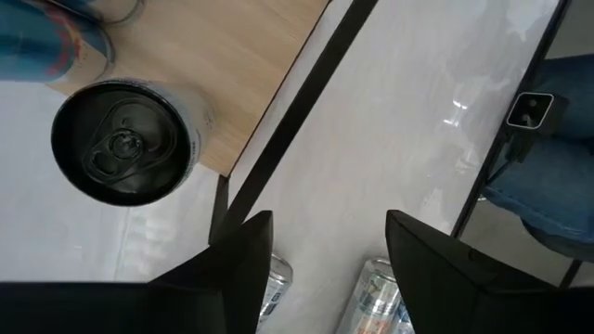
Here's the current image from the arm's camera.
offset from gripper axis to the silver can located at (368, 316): 8 centimetres right, 25 centimetres down
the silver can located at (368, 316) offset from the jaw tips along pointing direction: 20 centimetres
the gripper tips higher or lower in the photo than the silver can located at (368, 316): higher
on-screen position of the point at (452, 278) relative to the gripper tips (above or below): below
